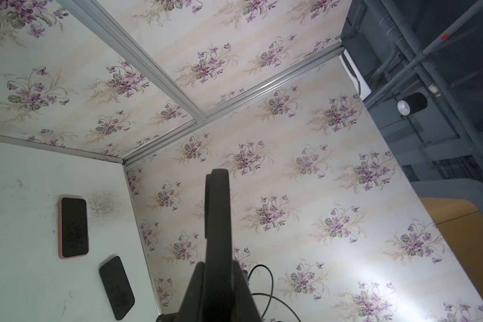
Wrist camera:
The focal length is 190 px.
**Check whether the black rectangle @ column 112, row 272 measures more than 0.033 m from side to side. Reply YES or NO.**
YES

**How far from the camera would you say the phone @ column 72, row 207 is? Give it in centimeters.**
54 cm

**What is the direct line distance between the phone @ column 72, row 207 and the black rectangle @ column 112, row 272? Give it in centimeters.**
21 cm

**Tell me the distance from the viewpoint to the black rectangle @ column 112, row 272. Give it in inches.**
23 in

